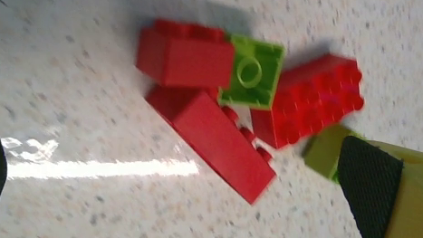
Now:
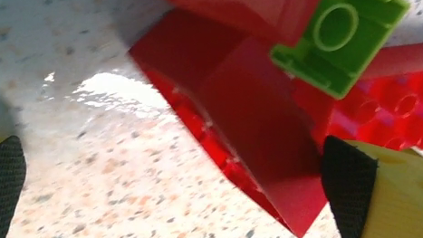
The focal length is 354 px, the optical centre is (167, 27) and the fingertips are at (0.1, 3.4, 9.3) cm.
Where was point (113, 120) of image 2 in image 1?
[147, 157]
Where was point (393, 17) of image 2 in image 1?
[279, 56]
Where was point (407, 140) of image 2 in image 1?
[324, 119]
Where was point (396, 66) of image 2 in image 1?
[303, 76]
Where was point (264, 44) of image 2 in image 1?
[214, 91]
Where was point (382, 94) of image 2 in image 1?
[298, 96]
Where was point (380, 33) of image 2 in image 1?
[275, 66]
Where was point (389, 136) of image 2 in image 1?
[313, 119]
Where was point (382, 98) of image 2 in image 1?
[299, 98]
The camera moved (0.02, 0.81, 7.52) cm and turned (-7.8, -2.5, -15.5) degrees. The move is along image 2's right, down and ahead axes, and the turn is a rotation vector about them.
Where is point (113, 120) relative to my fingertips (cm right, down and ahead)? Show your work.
Match in image 1: (147, 157)
Lens distortion: small, but the parallax is too slight for a reliable depth
Depth by eye ≈ 10.6 cm
Right of the camera = (x − centre x) × depth / focal length = (113 − 167) × 10.6 / 354 = -1.6 cm
Down from the camera = (y − centre y) × depth / focal length = (120 − 27) × 10.6 / 354 = 2.8 cm
Offset = (right, down, depth) − fingertips = (-1.6, 2.8, 10.6) − (0.1, 3.4, 9.3) = (-1.7, -0.6, 1.3) cm
Between the fingers? maybe
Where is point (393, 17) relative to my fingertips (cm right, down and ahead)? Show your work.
Match in image 1: (279, 56)
Lens distortion: small
Without the rotation = (279, 56) rotated by (7.8, 2.5, 15.5) degrees = (290, 40)
Shift in x = 290 − 393 = -103 px
Pixels from centre = 290 − 167 = 123 px
Depth = (focal length × move right − pixels from centre × move ahead) / shift = (354 × 0.02 − 123 × 7.52) / (-103) = (7.08 − 924.96) / (-103) = -917.88 / (-103) = 8.9 cm
Right of the camera = (x − centre x) × depth / focal length = (393 − 167) × 8.9 / 354 = 5.7 cm
Down from the camera = (y − centre y) × depth / focal length = (17 − 27) × 8.9 / 354 = -0.3 cm
Offset = (right, down, depth) − fingertips = (5.7, -0.3, 8.9) − (0.1, 3.4, 9.3) = (5.6, -3.7, -0.4) cm
Between the fingers? no
